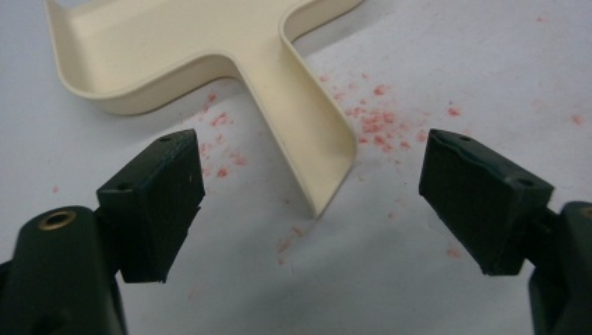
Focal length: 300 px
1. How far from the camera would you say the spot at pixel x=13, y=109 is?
164 millimetres.
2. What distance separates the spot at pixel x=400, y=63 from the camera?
141 millimetres.
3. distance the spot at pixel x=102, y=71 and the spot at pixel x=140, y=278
137 millimetres.
